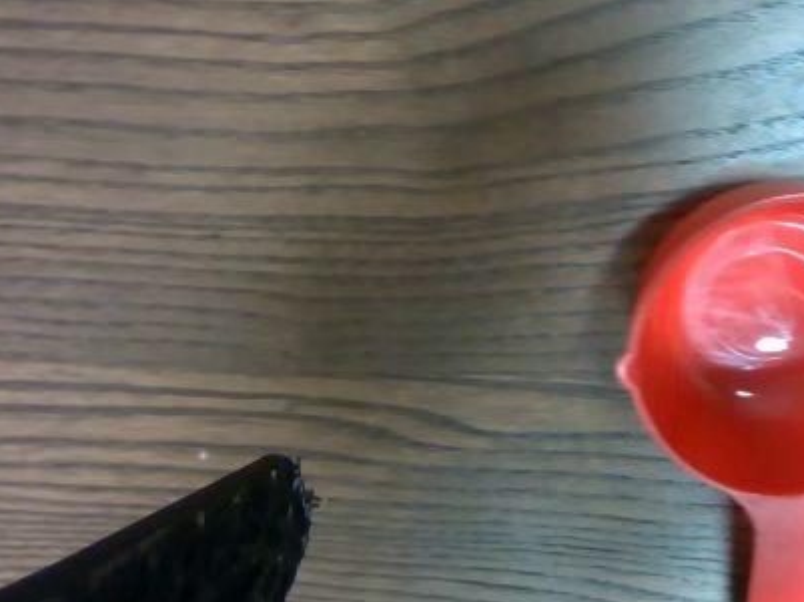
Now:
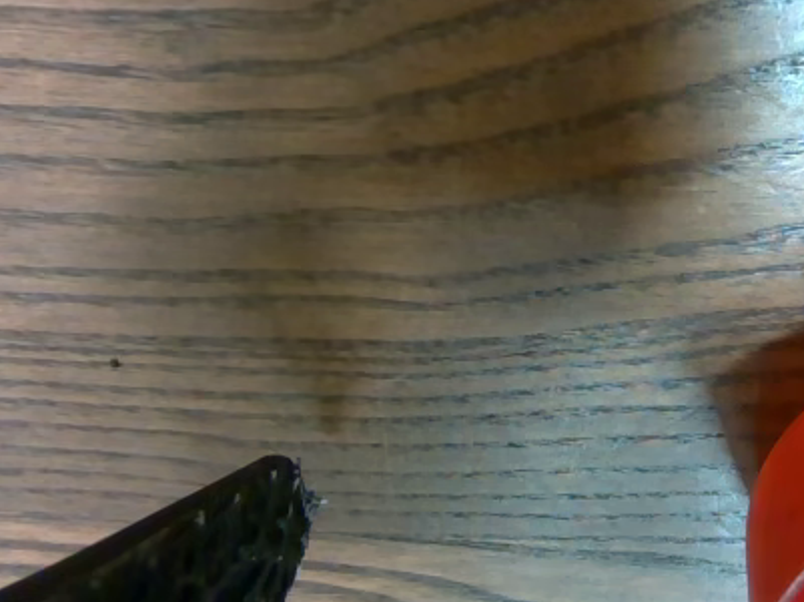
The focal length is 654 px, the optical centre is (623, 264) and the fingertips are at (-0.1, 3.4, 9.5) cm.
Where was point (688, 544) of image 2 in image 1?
[602, 376]
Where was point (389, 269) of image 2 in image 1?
[410, 166]
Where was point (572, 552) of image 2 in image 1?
[521, 385]
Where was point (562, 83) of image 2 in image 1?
[526, 48]
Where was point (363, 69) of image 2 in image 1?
[406, 37]
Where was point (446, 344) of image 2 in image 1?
[442, 219]
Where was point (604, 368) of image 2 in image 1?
[545, 236]
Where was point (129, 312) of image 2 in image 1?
[232, 198]
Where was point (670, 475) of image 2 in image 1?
[588, 318]
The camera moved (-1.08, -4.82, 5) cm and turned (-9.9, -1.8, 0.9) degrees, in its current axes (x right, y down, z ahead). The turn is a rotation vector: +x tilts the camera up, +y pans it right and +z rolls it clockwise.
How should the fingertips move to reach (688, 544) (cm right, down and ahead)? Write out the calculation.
In image 1: (602, 376)
Lens distortion: small
Corrected for the turn = (602, 376) rotated by (9.9, 1.8, -0.9) degrees = (624, 262)
Disparity in y = 262 - 544 = -282 px
Pixels from centre = 262 - 264 = -2 px
Depth = (focal length * move down - pixels from centre * move ahead) / disparity = (654 * (-4.82) - (-2) * 5) / (-282) = (-3152.28 - (-10)) / (-282) = -3142.28 / (-282) = 11.1 cm
Right of the camera = (x - centre x) * depth / focal length = (688 - 623) * 11.1 / 654 = 1.1 cm
Down from the camera = (y - centre y) * depth / focal length = (544 - 264) * 11.1 / 654 = 4.8 cm
From the fingertips = (right, down, depth) - fingertips = (1.1, 4.8, 11.1) - (-0.1, 3.4, 9.5) = (1.2, 1.4, 1.6) cm
Between the fingers? no
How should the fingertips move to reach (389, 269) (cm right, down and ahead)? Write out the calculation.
In image 1: (410, 166)
Lens distortion: small
Corrected for the turn = (410, 166) rotated by (9.9, 1.8, -0.9) degrees = (422, 51)
Disparity in y = 51 - 269 = -218 px
Pixels from centre = 51 - 264 = -213 px
Depth = (focal length * move down - pixels from centre * move ahead) / disparity = (654 * (-4.82) - (-213) * 5) / (-218) = (-3152.28 - (-1065)) / (-218) = -2087.28 / (-218) = 9.6 cm
Right of the camera = (x - centre x) * depth / focal length = (389 - 623) * 9.6 / 654 = -3.4 cm
Down from the camera = (y - centre y) * depth / focal length = (269 - 264) * 9.6 / 654 = 0.1 cm
From the fingertips = (right, down, depth) - fingertips = (-3.4, 0.1, 9.6) - (-0.1, 3.4, 9.5) = (-3.3, -3.3, 0.1) cm
Between the fingers? no
